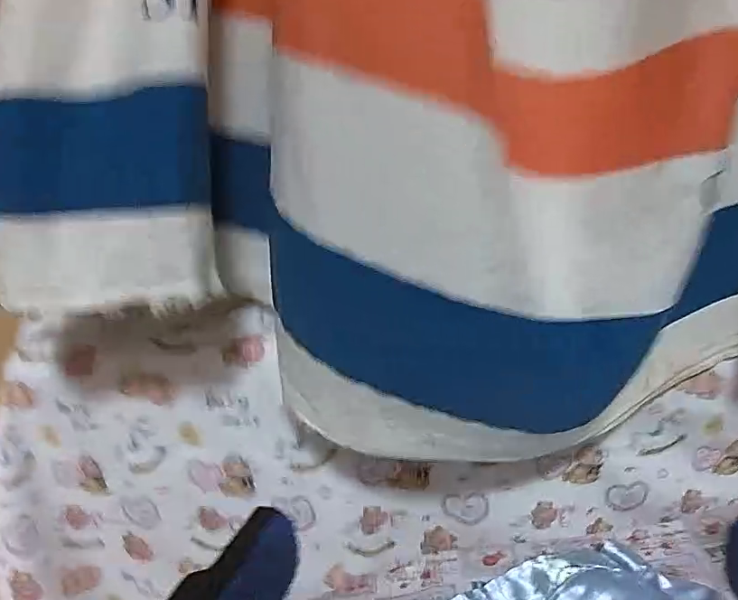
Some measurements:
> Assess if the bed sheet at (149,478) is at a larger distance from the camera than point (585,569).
Yes
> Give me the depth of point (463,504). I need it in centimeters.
Approximately 37.7 centimeters
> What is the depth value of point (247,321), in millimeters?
Approximately 373 millimeters
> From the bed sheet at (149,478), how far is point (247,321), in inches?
Approximately 5.7 inches
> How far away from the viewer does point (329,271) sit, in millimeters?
Approximately 264 millimeters
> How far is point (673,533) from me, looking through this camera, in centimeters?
Approximately 33.5 centimeters
